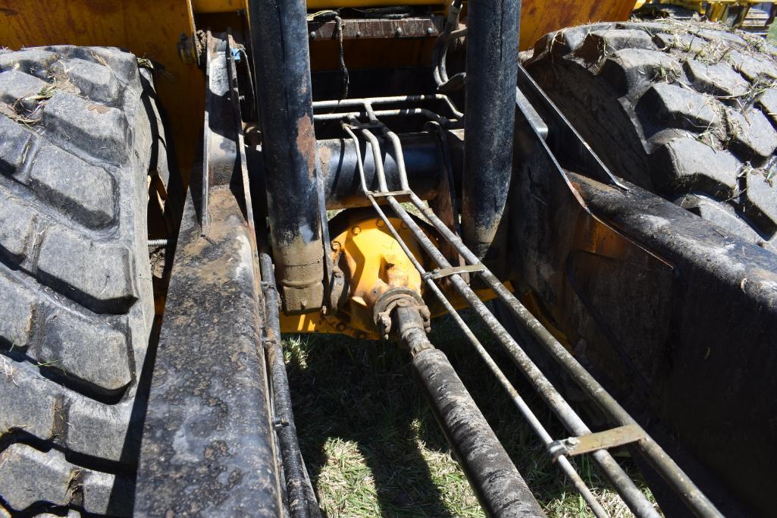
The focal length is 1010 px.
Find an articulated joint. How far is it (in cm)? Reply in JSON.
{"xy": [399, 303], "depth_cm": 270.0}
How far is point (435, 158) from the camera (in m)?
2.965
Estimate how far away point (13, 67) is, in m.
2.530
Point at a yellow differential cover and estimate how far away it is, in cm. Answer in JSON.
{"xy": [364, 276], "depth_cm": 282.0}
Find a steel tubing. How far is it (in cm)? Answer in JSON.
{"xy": [582, 375], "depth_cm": 203.6}
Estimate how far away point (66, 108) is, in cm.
242.3
